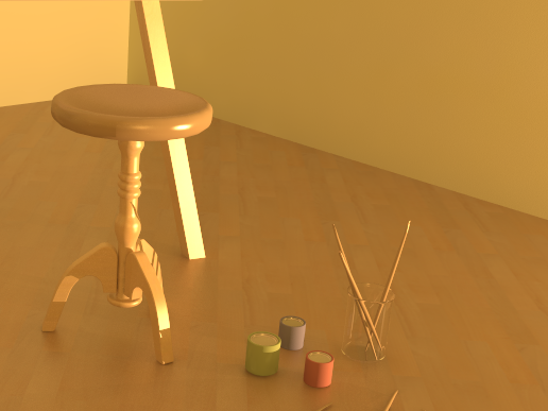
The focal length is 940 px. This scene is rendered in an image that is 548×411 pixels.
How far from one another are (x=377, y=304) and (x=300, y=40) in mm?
1953

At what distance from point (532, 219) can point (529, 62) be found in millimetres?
523

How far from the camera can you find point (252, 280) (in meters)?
2.53

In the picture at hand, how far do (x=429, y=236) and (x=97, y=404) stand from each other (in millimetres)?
1439

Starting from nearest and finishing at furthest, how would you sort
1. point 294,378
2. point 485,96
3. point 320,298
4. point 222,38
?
point 294,378, point 320,298, point 485,96, point 222,38

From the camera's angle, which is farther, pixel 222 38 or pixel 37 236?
pixel 222 38

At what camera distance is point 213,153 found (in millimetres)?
3680

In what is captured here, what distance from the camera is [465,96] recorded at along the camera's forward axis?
3378 mm

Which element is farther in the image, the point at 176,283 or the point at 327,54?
the point at 327,54

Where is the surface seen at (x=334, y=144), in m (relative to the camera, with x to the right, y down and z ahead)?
(0.24, -0.24, 3.81)

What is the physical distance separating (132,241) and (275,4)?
2.03m

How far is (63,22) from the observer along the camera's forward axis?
423 cm

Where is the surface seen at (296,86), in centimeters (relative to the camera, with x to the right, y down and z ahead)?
(9, -49, 389)

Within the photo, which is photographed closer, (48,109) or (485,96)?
(485,96)

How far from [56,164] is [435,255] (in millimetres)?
1403

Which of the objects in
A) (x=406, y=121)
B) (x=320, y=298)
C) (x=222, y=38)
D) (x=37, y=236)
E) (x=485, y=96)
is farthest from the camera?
(x=222, y=38)

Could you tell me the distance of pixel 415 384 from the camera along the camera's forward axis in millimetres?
2077

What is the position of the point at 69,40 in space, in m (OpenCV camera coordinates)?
(-0.94, -0.76, 4.28)

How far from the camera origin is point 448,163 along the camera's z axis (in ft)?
11.4

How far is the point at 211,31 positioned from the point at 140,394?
2518 millimetres

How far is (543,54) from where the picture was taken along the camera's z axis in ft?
10.4

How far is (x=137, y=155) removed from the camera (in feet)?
6.68

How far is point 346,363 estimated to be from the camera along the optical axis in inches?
84.2
